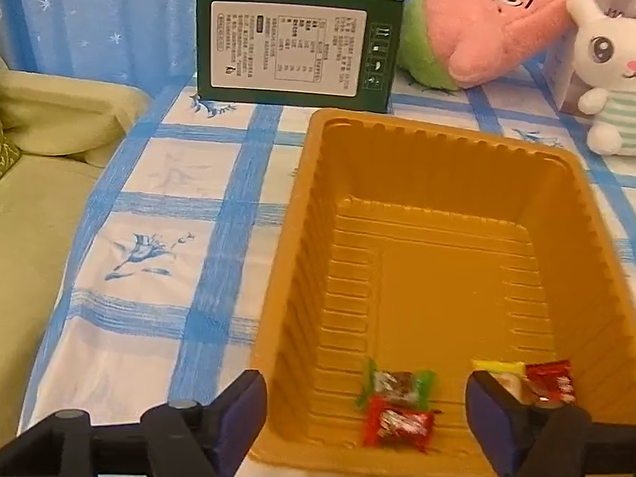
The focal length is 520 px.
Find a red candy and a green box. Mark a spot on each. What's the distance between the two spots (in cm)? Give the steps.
Red candy: at (387, 422), depth ≈ 26.4 cm
Green box: at (291, 24), depth ≈ 46.4 cm
Gap across the image ≈ 32.2 cm
Depth gap = 46.4 − 26.4 = 20.0 cm
Total distance = √(gap across the image² + depth gap²) = √(32.2² + 20.0²) = 37.9 cm
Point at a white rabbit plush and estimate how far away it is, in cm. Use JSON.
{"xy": [623, 55], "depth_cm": 47.7}
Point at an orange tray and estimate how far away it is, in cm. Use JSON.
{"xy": [430, 246], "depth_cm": 38.8}
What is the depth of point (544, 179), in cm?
39.6
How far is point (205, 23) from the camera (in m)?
0.456
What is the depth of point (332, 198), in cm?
38.7
